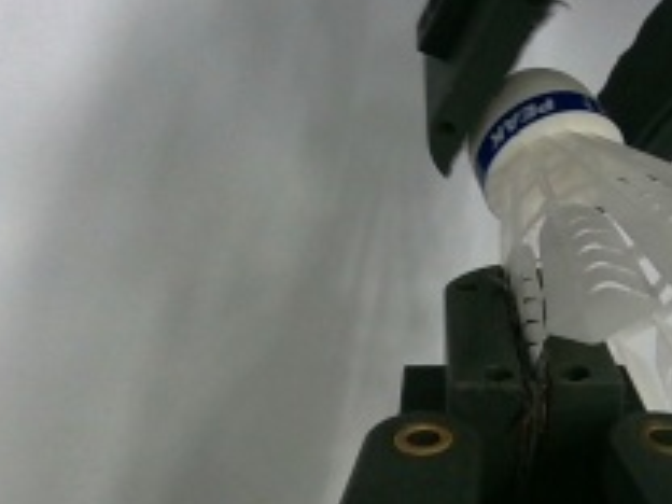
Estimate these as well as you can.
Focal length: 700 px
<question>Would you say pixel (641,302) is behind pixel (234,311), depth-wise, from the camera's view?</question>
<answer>no</answer>
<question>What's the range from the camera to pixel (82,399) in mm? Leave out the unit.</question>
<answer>172</answer>
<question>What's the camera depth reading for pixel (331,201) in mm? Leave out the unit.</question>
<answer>195</answer>
